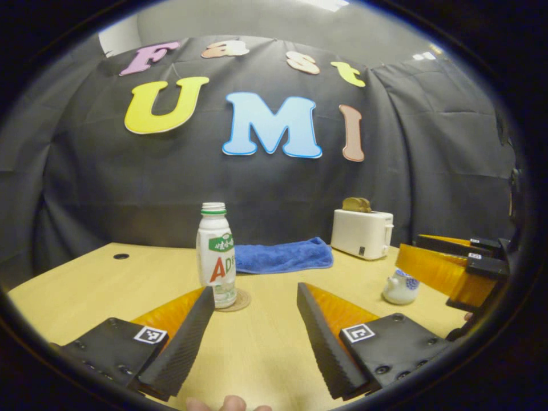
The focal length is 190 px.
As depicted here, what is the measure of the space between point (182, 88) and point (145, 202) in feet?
1.751

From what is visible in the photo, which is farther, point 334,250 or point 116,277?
point 334,250

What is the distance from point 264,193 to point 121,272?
1.798 ft

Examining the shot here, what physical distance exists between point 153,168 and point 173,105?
0.286 meters

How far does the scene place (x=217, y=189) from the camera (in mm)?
603

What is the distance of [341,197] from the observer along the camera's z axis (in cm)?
75.0

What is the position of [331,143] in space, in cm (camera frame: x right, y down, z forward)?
(25.0, -29.6, 71.4)

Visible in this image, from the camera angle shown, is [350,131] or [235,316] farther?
[350,131]

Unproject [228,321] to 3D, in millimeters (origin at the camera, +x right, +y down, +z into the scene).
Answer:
(-71, 221, 243)

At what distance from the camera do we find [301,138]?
0.663 m

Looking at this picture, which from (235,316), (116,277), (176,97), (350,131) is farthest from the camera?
(350,131)

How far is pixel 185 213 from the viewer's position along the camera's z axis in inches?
23.02

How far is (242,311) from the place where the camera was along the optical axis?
280mm

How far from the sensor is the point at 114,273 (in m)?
0.318

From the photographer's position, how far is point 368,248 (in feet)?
1.738

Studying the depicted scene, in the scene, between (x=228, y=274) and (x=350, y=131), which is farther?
(x=350, y=131)

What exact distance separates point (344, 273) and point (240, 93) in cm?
79.0

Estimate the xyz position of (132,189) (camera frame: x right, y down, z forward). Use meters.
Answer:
(-0.501, -0.070, 0.515)

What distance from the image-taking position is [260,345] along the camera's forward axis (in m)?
0.188

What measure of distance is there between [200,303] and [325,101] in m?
0.908

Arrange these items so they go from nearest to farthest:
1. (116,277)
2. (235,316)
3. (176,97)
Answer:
(235,316) < (116,277) < (176,97)

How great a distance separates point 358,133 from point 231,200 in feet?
2.257

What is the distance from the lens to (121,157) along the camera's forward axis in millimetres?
481
